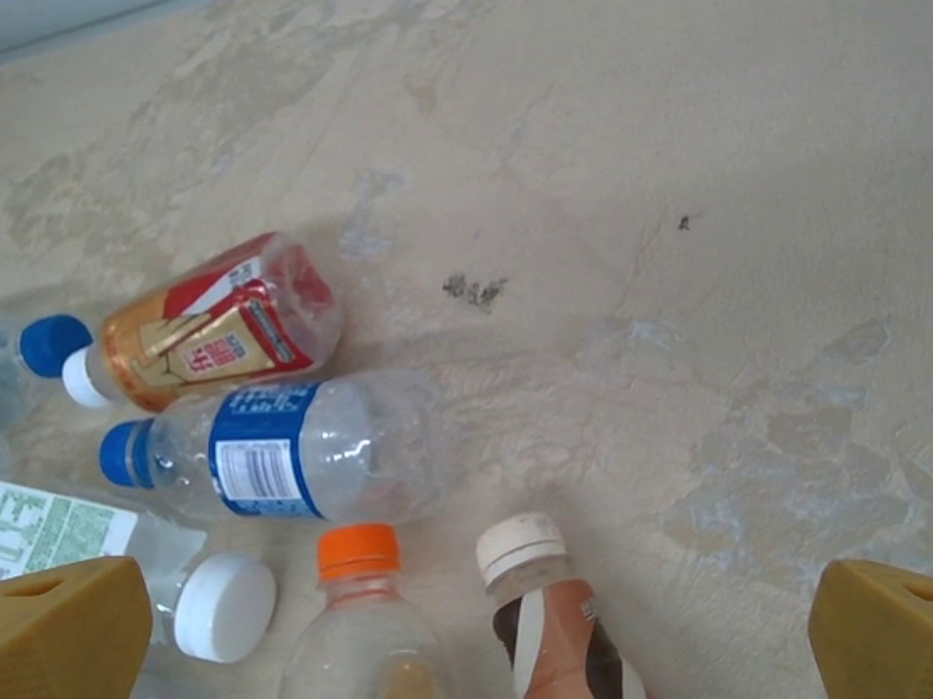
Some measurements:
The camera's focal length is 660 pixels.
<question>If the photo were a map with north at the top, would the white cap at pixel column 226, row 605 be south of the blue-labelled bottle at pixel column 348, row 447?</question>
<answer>yes</answer>
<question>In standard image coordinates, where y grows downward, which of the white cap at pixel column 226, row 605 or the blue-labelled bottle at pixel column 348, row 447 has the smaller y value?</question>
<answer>the blue-labelled bottle</answer>
